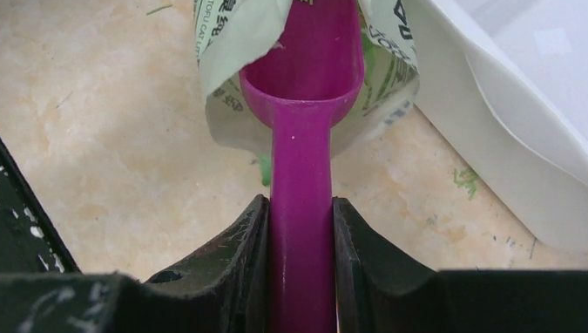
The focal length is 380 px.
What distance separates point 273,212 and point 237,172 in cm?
21.8

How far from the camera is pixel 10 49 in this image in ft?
1.169

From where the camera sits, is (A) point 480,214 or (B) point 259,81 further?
(A) point 480,214

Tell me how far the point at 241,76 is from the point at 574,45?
0.425 metres

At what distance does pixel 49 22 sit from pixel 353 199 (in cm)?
33.4

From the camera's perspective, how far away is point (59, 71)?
1.163ft

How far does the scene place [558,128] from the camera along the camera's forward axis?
0.707 ft

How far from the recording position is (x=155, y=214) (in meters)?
0.330

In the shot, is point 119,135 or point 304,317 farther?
point 119,135

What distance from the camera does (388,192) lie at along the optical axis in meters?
0.348

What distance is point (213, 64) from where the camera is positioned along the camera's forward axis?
0.166 metres

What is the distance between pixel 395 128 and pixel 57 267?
1.035 feet

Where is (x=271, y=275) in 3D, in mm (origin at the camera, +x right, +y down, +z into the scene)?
(-7, 33, 118)

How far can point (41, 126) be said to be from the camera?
341mm

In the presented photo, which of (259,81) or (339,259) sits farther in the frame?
(259,81)

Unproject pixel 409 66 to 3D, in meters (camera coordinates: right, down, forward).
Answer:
(0.052, -0.045, 0.164)

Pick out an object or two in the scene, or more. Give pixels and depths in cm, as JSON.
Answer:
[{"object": "magenta scoop", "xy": [305, 107], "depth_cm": 14.8}]

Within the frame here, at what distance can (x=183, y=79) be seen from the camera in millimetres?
360
